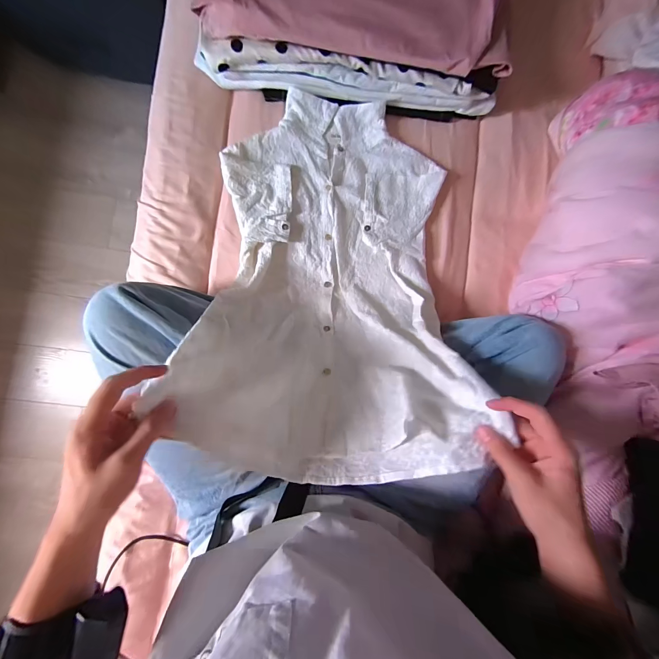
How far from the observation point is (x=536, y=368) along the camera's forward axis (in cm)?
42.6

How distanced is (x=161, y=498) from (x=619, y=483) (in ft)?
2.289

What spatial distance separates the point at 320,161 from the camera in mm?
591

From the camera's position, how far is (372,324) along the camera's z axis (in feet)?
1.693

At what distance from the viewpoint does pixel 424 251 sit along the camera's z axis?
0.588 meters

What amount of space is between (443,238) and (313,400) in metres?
0.405

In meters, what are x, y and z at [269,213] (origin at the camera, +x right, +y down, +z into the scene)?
(-0.111, -0.215, 0.568)

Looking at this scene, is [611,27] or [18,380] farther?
[18,380]

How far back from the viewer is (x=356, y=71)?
0.533 m

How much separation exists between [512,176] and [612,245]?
0.871 feet

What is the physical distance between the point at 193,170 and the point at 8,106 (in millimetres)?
940

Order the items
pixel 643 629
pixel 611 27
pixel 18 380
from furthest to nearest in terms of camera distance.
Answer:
1. pixel 18 380
2. pixel 611 27
3. pixel 643 629

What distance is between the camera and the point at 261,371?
42.1cm

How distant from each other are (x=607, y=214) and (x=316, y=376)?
0.513m

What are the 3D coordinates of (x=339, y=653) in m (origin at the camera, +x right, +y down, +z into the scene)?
(0.007, 0.225, 0.214)

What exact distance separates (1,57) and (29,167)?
302 mm

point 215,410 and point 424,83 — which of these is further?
point 424,83

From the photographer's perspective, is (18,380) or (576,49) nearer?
(576,49)

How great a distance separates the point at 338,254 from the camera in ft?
1.899

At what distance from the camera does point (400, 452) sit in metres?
0.376

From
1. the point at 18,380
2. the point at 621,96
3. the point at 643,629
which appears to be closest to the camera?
the point at 643,629

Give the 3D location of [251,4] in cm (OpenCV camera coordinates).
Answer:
(-11.5, -48.0, 45.4)

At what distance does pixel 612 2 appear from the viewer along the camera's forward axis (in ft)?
2.120
